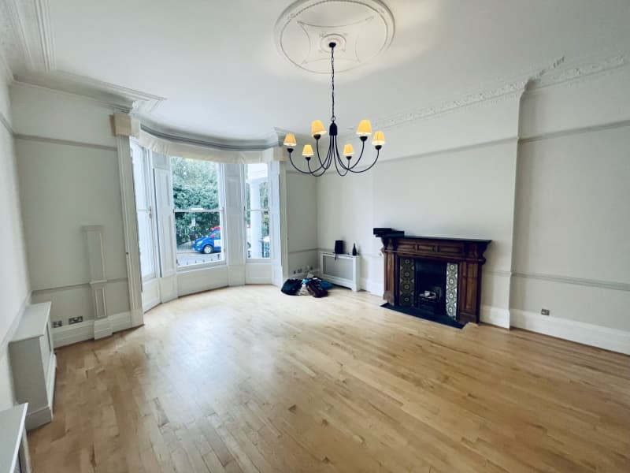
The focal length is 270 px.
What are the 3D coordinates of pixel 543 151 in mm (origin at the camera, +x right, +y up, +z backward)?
(2756, 1020, -3201)

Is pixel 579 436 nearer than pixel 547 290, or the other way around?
pixel 579 436

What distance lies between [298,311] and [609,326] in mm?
3740

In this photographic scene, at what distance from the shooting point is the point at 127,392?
2377mm

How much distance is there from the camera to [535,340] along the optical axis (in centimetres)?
318

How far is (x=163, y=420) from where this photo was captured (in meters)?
2.04

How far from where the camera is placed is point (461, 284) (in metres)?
3.73

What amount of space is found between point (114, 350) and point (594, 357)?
5287 mm

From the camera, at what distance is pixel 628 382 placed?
2385mm

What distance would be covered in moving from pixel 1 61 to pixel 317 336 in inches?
166

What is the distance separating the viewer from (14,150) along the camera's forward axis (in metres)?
2.82

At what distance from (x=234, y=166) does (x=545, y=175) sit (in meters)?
5.02

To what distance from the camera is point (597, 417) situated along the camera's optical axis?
79.2 inches

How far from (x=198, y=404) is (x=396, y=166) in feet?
13.6

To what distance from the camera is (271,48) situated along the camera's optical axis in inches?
98.2

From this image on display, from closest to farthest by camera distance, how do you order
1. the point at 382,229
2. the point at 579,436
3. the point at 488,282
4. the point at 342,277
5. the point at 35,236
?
the point at 579,436 < the point at 35,236 < the point at 488,282 < the point at 382,229 < the point at 342,277

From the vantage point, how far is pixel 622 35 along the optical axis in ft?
7.79

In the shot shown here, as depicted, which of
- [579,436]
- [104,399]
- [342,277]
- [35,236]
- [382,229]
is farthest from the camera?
[342,277]

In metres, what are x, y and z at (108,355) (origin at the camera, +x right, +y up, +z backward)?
(-2.34, -1.34, -3.00)

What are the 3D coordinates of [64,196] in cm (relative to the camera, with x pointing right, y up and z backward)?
(-295, 47, -313)

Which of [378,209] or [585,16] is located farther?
[378,209]

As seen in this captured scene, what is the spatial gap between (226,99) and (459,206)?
11.7ft

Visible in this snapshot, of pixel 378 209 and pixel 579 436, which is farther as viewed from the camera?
pixel 378 209
